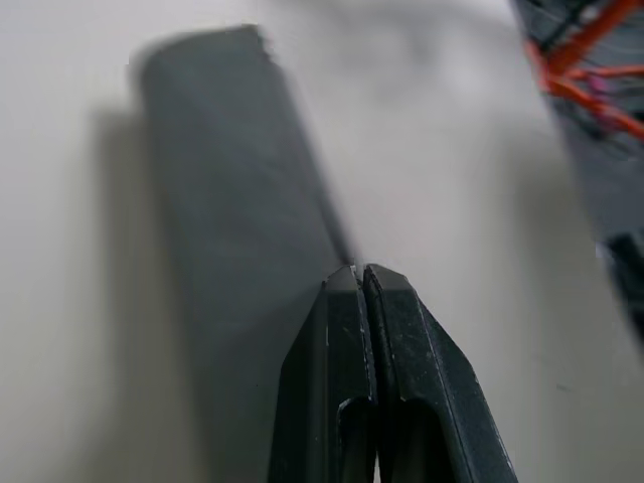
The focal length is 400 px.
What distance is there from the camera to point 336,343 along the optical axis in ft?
0.21

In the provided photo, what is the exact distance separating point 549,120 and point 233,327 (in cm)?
27.5

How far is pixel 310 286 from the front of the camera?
10.1cm

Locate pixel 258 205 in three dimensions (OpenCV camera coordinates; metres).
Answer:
(-0.018, -0.011, 0.114)

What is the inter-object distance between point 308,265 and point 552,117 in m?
0.26

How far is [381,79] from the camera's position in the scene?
0.23m

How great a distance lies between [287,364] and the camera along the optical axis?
0.213 feet

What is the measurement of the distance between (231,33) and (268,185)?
2.69 inches

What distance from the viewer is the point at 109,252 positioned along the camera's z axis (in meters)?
0.13

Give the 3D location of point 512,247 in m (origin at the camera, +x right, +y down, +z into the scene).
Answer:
(0.097, 0.002, 0.200)

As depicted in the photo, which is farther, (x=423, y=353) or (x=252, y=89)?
(x=252, y=89)

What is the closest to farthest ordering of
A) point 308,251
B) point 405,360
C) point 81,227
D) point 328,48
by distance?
point 405,360 < point 308,251 < point 81,227 < point 328,48

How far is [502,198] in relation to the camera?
8.47 inches

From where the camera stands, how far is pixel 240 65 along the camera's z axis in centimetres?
14.0

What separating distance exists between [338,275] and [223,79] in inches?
3.57

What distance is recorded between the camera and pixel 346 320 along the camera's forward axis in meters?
0.07

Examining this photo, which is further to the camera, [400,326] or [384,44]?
[384,44]

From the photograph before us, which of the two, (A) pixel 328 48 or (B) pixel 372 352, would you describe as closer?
(B) pixel 372 352

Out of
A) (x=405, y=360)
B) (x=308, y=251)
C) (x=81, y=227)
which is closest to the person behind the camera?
(x=405, y=360)

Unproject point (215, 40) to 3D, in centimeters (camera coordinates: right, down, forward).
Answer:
(-3.9, -7.4, 14.3)

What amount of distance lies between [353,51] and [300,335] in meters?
0.21

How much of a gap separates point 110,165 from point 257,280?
0.09 m

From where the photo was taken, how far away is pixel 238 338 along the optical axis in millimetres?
96
